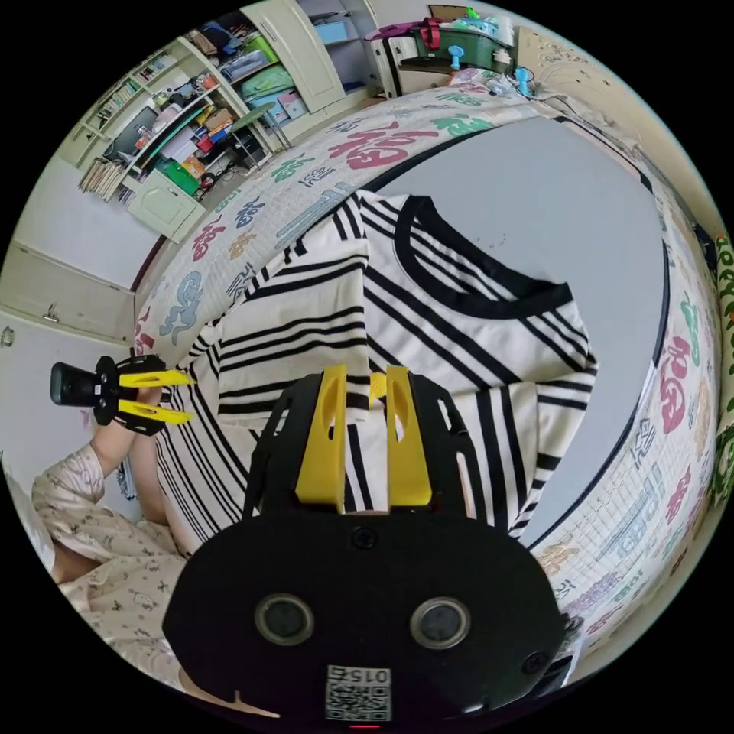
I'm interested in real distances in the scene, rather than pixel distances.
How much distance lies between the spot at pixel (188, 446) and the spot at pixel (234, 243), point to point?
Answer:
53.7 centimetres
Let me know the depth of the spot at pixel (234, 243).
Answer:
45.8 centimetres
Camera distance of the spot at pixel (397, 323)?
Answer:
29.8 centimetres
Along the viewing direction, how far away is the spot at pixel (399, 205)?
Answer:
31.7 centimetres
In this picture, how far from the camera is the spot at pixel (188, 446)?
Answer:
39.0 centimetres
